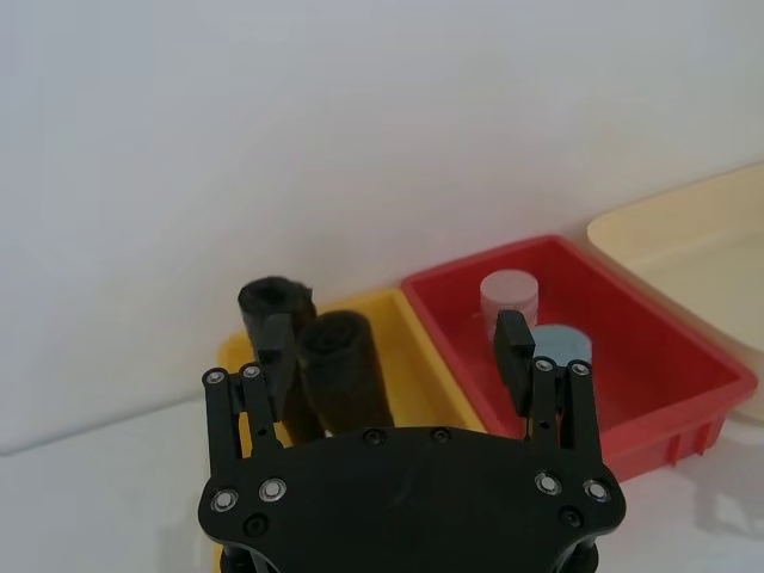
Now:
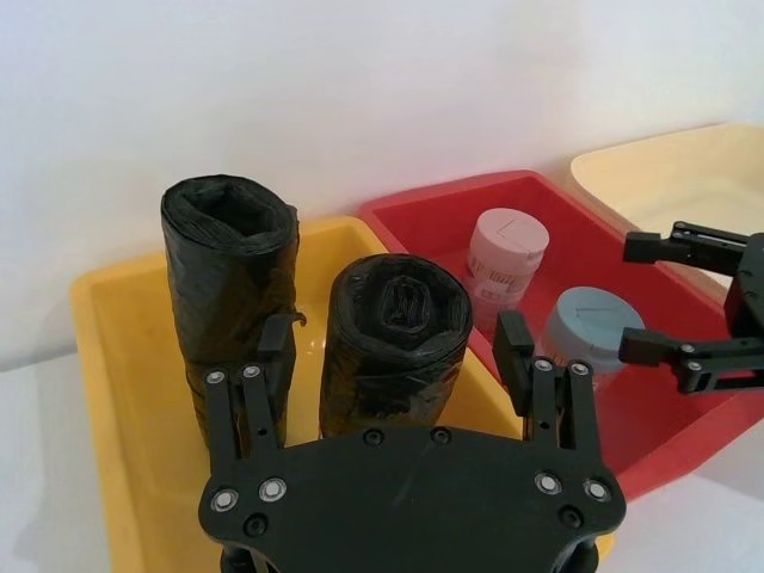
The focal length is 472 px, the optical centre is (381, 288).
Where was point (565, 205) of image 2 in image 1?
[580, 261]
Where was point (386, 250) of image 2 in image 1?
[415, 314]
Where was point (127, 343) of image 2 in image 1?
hidden
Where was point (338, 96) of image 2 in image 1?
[365, 212]
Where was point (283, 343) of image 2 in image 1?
on the gripper
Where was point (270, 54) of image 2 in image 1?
[314, 198]
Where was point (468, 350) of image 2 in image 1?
[449, 377]
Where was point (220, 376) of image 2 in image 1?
on the gripper
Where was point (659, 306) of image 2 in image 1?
[655, 340]
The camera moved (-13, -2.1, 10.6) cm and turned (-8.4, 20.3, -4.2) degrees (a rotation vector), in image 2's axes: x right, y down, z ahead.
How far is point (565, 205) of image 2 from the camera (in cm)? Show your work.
Same point in image 1: (580, 261)
Lens distortion: small
Without the rotation = (580, 261) rotated by (8.4, -20.3, 4.2) degrees = (407, 203)
Disparity in x = 407 − 565 = -158 px
Pixels from centre = 407 − 381 = 26 px
Depth = (focal length × move right − pixels from centre × move ahead) / disparity = (472 × (-13) − 26 × 10.6) / (-158) = (-6136 − 275.6) / (-158) = -6411.6 / (-158) = 40.6 cm
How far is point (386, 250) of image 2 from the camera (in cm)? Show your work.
Same point in image 1: (415, 314)
Lens distortion: small
Without the rotation = (415, 314) rotated by (8.4, -20.3, 4.2) degrees = (244, 240)
Disparity in x = 244 − 386 = -142 px
Pixels from centre = 244 − 381 = -137 px
Depth = (focal length × move right − pixels from centre × move ahead) / disparity = (472 × (-13) − (-137) × 10.6) / (-142) = (-6136 − (-1452.2)) / (-142) = -4683.8 / (-142) = 33.0 cm
